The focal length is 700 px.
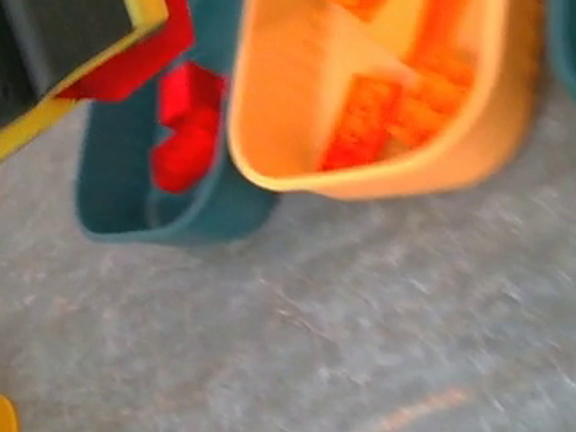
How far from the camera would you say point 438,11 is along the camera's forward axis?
0.371m

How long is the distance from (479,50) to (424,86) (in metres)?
0.037

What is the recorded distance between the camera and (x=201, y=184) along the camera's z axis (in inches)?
20.06

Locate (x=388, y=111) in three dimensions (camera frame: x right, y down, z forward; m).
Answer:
(0.056, -0.058, 0.393)

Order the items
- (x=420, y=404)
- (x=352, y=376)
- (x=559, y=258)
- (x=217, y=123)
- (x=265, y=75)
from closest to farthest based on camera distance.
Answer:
(x=559, y=258) < (x=420, y=404) < (x=352, y=376) < (x=265, y=75) < (x=217, y=123)

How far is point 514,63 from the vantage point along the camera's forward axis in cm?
30.7

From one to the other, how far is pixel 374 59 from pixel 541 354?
203mm

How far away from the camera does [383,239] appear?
15.34 inches

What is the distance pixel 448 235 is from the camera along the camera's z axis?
0.362 m

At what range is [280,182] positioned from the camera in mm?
359

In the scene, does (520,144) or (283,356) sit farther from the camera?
(283,356)

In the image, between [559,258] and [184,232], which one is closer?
[559,258]

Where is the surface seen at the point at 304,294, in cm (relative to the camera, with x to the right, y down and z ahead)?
(1.0, 4.8, 41.9)

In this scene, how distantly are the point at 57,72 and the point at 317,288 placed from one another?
0.250 m

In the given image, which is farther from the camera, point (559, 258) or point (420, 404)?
point (420, 404)

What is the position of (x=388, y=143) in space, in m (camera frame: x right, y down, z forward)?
(0.056, -0.040, 0.397)

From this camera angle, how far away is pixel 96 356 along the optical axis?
553 millimetres

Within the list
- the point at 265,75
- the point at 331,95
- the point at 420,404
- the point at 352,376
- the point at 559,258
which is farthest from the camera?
the point at 331,95

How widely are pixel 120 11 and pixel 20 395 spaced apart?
0.510 meters

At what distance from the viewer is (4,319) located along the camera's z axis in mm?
681

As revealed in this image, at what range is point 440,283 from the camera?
35.8 centimetres

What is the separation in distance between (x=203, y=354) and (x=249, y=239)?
0.278 ft

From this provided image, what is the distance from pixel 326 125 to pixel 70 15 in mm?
246
